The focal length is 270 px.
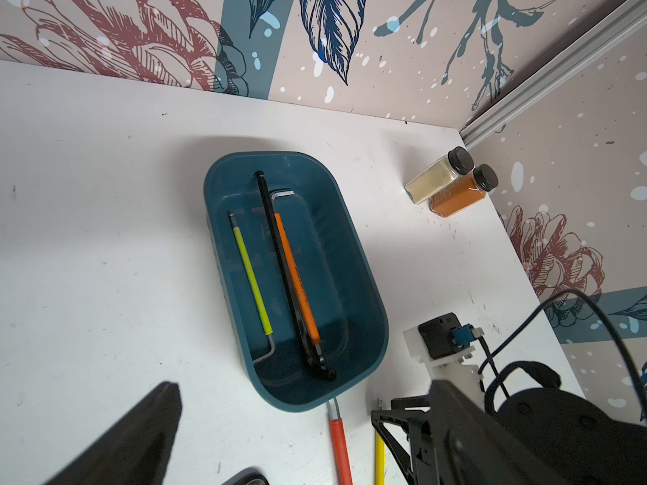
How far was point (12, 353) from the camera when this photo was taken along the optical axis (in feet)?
0.654

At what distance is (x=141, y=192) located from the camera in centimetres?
28.8

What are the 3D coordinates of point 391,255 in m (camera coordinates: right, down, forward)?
(0.107, 0.018, 0.446)

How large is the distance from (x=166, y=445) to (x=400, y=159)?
55.5 cm

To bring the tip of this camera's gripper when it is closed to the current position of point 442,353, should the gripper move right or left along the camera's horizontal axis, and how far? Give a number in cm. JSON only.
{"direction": "right", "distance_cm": 11.2}

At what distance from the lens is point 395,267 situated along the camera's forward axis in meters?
0.441

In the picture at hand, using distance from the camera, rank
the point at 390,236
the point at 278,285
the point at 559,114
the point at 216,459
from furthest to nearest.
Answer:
the point at 559,114
the point at 390,236
the point at 278,285
the point at 216,459

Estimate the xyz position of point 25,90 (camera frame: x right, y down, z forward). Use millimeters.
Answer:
(-315, -151, 262)

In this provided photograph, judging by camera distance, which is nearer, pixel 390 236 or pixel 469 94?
pixel 390 236

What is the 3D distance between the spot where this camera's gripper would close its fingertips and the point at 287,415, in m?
0.229

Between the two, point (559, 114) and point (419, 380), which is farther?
point (559, 114)

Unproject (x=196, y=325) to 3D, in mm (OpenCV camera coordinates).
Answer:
(-131, 80, 272)

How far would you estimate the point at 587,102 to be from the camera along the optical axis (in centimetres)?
56.9

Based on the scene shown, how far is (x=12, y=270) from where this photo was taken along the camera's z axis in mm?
214

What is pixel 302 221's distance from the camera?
376mm

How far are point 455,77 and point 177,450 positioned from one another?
0.723m

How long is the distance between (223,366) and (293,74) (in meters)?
0.401

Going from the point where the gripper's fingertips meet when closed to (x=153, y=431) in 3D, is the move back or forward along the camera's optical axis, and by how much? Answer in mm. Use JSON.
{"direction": "back", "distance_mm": 20}

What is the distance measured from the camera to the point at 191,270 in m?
0.287

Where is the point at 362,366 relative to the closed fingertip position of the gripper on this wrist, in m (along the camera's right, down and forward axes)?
(0.045, 0.071, 0.191)

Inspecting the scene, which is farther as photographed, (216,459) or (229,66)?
(229,66)

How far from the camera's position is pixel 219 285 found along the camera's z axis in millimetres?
297

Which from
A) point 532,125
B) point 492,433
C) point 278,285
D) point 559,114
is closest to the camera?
point 492,433

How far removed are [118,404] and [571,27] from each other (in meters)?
0.924

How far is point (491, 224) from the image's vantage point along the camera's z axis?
63.7 cm

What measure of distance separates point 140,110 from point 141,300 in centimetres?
22.1

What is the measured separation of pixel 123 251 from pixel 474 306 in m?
0.536
